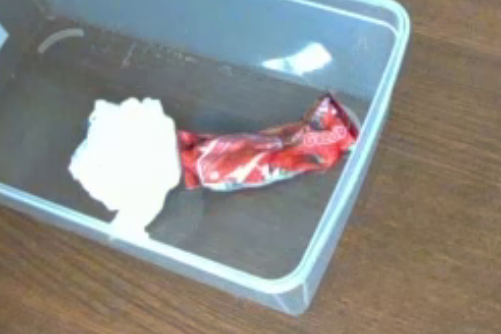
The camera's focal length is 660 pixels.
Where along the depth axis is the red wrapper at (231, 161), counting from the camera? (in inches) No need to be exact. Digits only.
17
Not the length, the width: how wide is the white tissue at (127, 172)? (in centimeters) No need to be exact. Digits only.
7
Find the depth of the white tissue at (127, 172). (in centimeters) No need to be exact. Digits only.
44
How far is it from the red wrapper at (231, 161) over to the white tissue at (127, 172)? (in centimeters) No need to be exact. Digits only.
7
